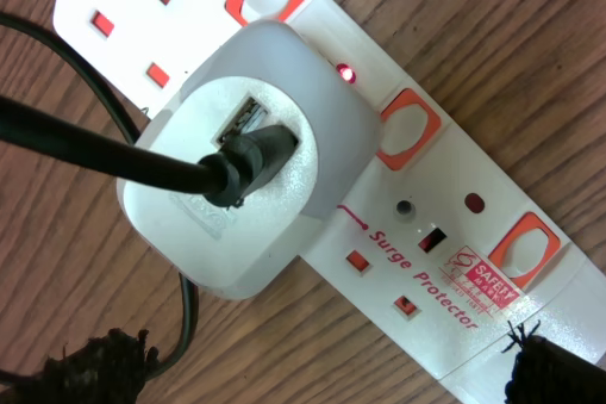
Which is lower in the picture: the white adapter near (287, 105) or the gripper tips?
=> The gripper tips.
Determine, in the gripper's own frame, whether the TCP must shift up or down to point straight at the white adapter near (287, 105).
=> Up.
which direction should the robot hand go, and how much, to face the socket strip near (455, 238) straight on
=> Right 3.8 cm and up 1.4 cm.
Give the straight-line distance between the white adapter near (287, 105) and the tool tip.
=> About 6.0 cm.
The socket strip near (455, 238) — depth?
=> About 12.0 cm.
